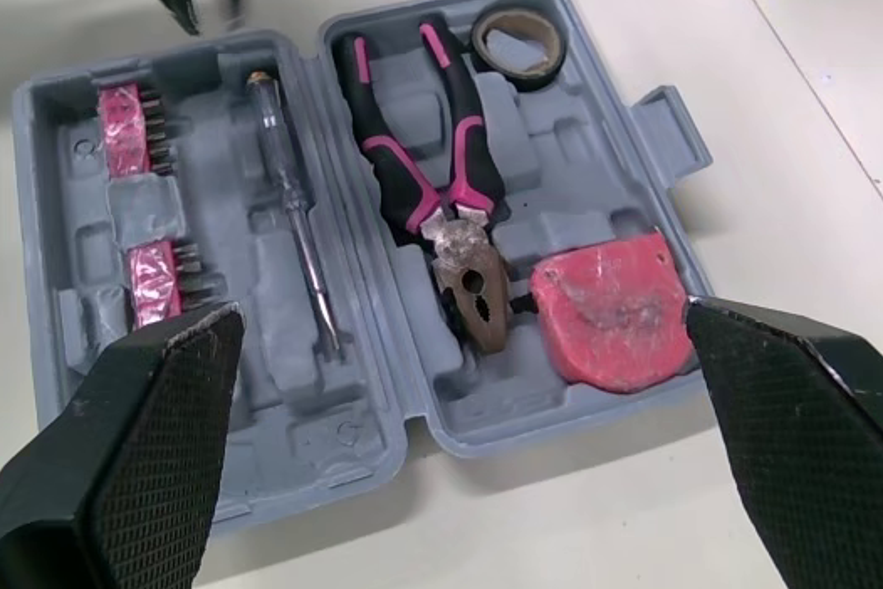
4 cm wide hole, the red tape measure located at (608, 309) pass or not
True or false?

False.

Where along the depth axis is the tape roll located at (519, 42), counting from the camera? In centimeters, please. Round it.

It's 31 cm away.

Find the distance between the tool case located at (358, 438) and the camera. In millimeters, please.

229 mm.

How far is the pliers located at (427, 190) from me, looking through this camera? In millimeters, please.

Roughly 262 mm from the viewpoint.

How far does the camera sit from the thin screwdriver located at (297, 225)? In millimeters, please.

Close to 260 mm.

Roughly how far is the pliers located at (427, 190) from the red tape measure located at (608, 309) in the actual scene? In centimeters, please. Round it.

Roughly 8 cm in a straight line.

